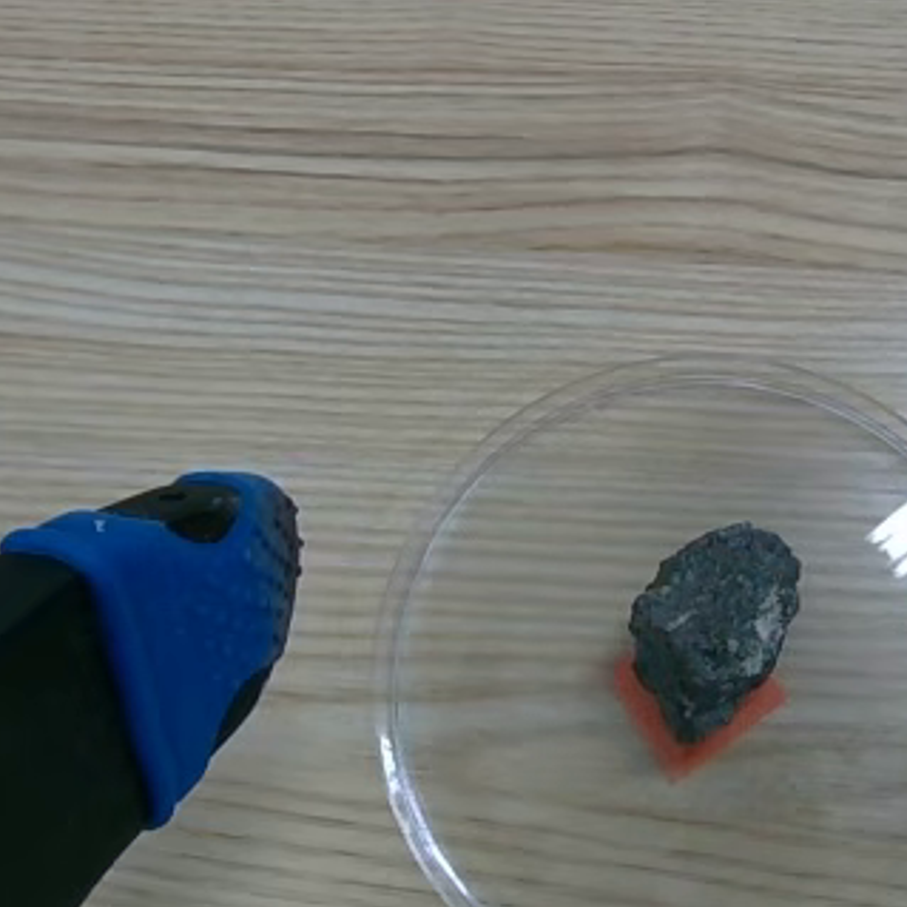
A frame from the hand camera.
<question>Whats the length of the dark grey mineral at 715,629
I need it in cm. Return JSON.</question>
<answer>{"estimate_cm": 2.8}</answer>
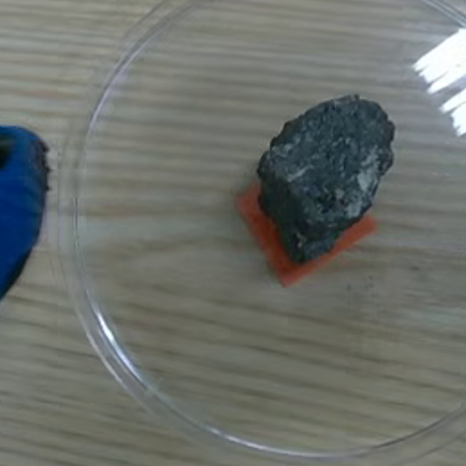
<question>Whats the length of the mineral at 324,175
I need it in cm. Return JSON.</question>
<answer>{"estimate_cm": 2.8}</answer>
